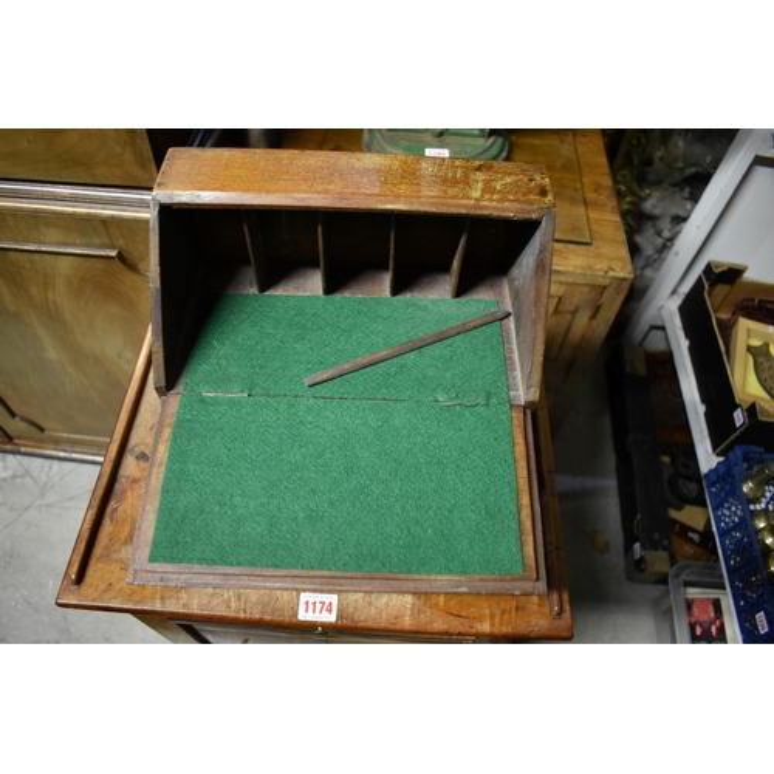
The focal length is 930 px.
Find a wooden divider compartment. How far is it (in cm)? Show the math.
Position in the image: (349, 257)
Opposite edges: (154, 260), (547, 301)
Span in pixels = √((547 − 154)² + (301 − 260)²) = 395 px
Actual span ≈ 37.1 cm
Distance from the camera = focal length × actual span / span in pixels = 930 × 37.1 / 395 = 87.3 cm
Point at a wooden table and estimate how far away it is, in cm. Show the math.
Position in the image: (280, 604)
Opposite edges: (81, 539), (568, 609)
Span in pixels = √((568 − 81)² + (609 − 539)²) = 492 px
Actual span ≈ 43.5 cm
Distance from the camera = focal length × actual span / span in pixels = 930 × 43.5 / 492 = 82.2 cm
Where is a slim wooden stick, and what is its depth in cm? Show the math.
Position in the image: (403, 349)
Opposite edges: (304, 383), (508, 311)
Span in pixels = √((508 − 304)² + (383 − 311)²) = 216 px
Actual span ≈ 20.4 cm
Distance from the camera = focal length × actual span / span in pixels = 930 × 20.4 / 216 = 87.8 cm
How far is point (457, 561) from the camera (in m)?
0.801
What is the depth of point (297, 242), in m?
0.912
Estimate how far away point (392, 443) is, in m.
0.846
